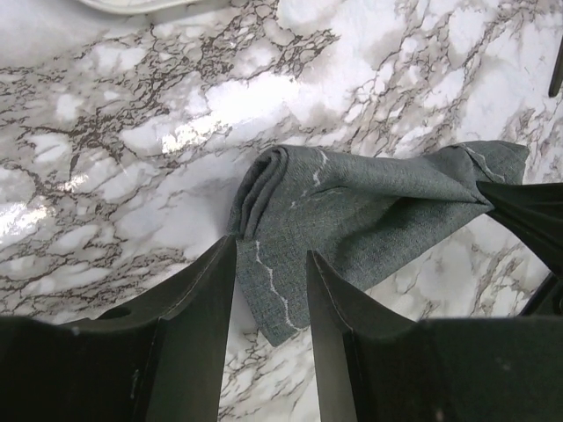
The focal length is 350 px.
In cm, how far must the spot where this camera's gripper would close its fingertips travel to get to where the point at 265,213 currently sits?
6.5

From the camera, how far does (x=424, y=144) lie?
1.076 feet

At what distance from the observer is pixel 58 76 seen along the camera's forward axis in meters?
0.18

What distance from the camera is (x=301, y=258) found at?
24.9cm

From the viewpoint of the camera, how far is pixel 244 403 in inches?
9.68

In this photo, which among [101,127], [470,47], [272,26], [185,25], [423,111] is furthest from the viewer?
[470,47]

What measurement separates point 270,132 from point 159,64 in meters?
0.08

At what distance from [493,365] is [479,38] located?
17.14 inches

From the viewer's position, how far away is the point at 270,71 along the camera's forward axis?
0.25 meters

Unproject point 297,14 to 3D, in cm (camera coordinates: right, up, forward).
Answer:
(1.0, 15.0, 25.6)

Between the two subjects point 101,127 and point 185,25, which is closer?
point 101,127

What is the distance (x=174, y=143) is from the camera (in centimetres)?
21.6

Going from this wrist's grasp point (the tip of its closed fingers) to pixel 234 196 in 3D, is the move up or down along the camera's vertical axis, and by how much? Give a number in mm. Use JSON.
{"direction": "up", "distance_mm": 32}

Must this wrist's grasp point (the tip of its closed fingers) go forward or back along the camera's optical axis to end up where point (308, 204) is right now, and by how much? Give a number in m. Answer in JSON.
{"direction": "forward", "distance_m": 0.085}

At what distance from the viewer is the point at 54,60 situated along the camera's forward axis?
0.18m

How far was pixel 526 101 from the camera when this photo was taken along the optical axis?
0.41 metres

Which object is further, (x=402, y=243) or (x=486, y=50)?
(x=486, y=50)

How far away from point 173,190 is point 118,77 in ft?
0.24

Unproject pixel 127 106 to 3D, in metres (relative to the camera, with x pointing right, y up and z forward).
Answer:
(-0.093, 0.064, 0.202)

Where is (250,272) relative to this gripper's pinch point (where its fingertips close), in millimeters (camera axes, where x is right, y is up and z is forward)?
(-17, -21, 86)

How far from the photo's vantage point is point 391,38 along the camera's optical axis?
0.30 meters

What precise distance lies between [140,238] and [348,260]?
147mm

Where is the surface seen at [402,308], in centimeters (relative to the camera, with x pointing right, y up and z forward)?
(11.1, -8.7, 32.1)

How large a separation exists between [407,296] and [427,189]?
124 mm

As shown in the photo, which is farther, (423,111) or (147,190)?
(423,111)

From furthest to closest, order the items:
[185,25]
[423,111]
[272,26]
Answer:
[423,111]
[272,26]
[185,25]

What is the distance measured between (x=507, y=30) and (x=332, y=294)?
0.45 metres
